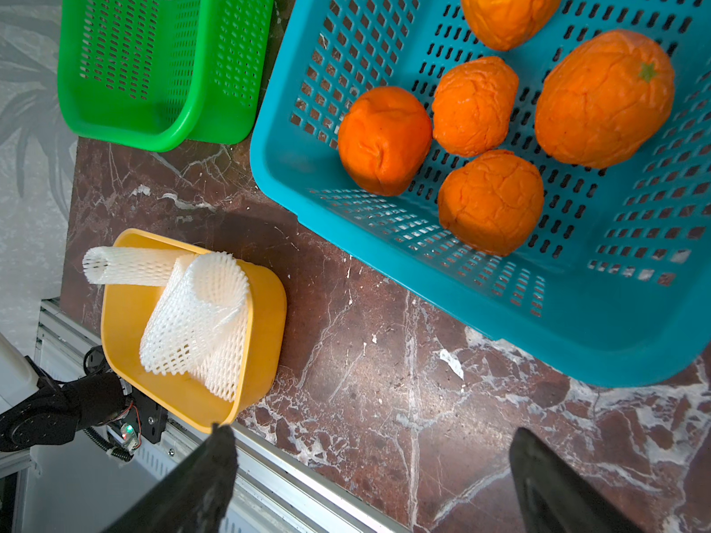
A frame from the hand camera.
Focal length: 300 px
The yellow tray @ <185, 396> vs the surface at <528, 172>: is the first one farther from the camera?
yes
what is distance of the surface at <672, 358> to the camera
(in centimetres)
11.3 centimetres
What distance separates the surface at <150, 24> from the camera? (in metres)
0.419 metres
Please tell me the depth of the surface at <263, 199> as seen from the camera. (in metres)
0.355 metres
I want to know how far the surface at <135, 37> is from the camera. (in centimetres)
41.1 centimetres
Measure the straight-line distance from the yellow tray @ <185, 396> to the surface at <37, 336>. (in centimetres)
52.0 centimetres
